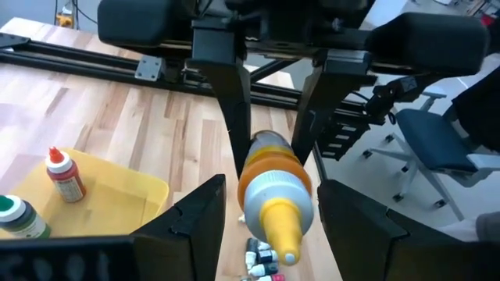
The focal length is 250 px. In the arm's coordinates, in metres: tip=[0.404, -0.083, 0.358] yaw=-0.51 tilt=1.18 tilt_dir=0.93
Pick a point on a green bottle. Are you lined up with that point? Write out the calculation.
Green bottle: at (20, 218)
Spot straight below the gripper: (275, 187)
Gap right in the picture ≈ -0.225 m
Gap up in the picture ≈ 0.089 m, after correcting for the viewing angle (in raw pixels, the point is below the landing spot)
Picture right, in the arm's axes = (cos(yaw), sin(yaw)) = (cos(-0.51), sin(-0.51)) = (0.873, -0.488)
Picture up, in the arm's axes = (-sin(yaw), cos(yaw)) = (0.488, 0.873)
Move = gap right · picture right + gap up · picture up = -0.225 · (0.873, -0.488) + 0.089 · (0.488, 0.873) = (-0.153, 0.187) m
New position = tip + move = (0.404, -0.083) + (-0.153, 0.187) = (0.251, 0.104) m
Distance to move = √((-0.153)² + 0.187²) = 0.242 m
Lined up (within 0.02 m)? 0.242 ≥ 0.02, so no
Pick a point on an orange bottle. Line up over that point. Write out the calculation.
Orange bottle: at (273, 191)
Spot straight below the gripper: (275, 187)
Gap right in the picture ≈ -0.005 m
Gap up in the picture ≈ -0.011 m
Picture right, in the arm's axes = (cos(yaw), sin(yaw)) = (cos(-0.51), sin(-0.51)) = (0.873, -0.488)
Picture up, in the arm's axes = (-sin(yaw), cos(yaw)) = (0.488, 0.873)
Move = gap right · picture right + gap up · picture up = -0.005 · (0.873, -0.488) + (-0.011) · (0.488, 0.873) = (-0.010, -0.007) m
New position = tip + move = (0.404, -0.083) + (-0.010, -0.007) = (0.394, -0.090) m
Distance to move = √((-0.010)² + (-0.007)²) = 0.012 m
Lined up before the move (within 0.02 m)? 0.012 < 0.02, so yes
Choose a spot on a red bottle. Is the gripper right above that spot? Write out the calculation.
Red bottle: at (64, 175)
Spot straight below the gripper: (275, 187)
Gap right in the picture ≈ -0.210 m
Gap up in the picture ≈ 0.155 m
Picture right, in the arm's axes = (cos(yaw), sin(yaw)) = (cos(-0.51), sin(-0.51)) = (0.873, -0.488)
Picture up, in the arm's axes = (-sin(yaw), cos(yaw)) = (0.488, 0.873)
Move = gap right · picture right + gap up · picture up = -0.210 · (0.873, -0.488) + 0.155 · (0.488, 0.873) = (-0.108, 0.238) m
New position = tip + move = (0.404, -0.083) + (-0.108, 0.238) = (0.296, 0.155) m
Distance to move = √((-0.108)² + 0.238²) = 0.261 m
Lined up (within 0.02 m)? 0.261 ≥ 0.02, so no
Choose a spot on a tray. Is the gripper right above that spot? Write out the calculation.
Tray: at (117, 194)
Spot straight below the gripper: (275, 187)
Gap right in the picture ≈ -0.154 m
Gap up in the picture ≈ 0.184 m, after correcting for the viewing angle (in raw pixels, the point is below the landing spot)
Picture right, in the arm's axes = (cos(yaw), sin(yaw)) = (cos(-0.51), sin(-0.51)) = (0.873, -0.488)
Picture up, in the arm's axes = (-sin(yaw), cos(yaw)) = (0.488, 0.873)
Move = gap right · picture right + gap up · picture up = -0.154 · (0.873, -0.488) + 0.184 · (0.488, 0.873) = (-0.045, 0.236) m
New position = tip + move = (0.404, -0.083) + (-0.045, 0.236) = (0.359, 0.153) m
Distance to move = √((-0.045)² + 0.236²) = 0.240 m
Lined up (within 0.02 m)? 0.240 ≥ 0.02, so no
